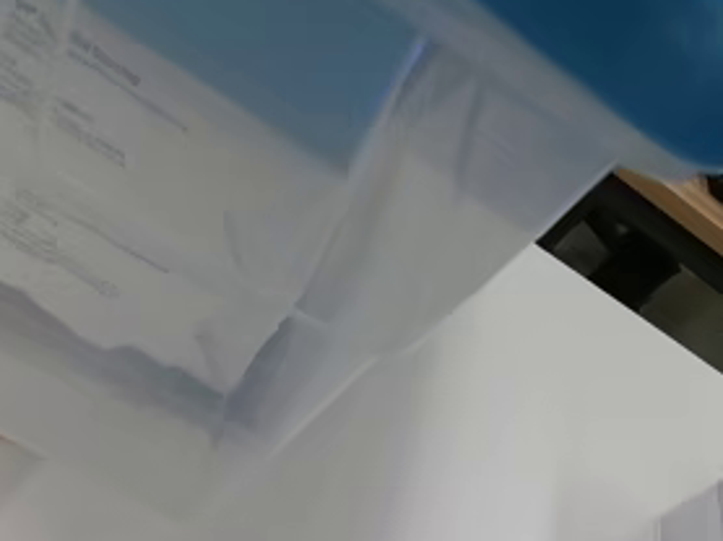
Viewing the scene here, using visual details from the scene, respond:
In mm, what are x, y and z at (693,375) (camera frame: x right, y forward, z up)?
(234, 564, -75)

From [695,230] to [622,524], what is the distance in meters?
0.698

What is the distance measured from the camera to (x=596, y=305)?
556 millimetres

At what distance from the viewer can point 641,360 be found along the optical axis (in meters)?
0.540

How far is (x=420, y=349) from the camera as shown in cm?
42.7

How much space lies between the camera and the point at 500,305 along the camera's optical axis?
49.5 cm

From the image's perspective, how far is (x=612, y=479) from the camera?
44.2cm

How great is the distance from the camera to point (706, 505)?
418 mm

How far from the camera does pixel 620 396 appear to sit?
499 mm

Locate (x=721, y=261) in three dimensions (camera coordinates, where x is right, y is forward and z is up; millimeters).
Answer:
(469, 1044, 12)

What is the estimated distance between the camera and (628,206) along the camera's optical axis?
1044mm

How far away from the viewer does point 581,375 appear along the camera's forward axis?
492 mm

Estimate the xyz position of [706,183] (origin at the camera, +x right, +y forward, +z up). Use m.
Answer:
(0.481, 1.118, 0.122)
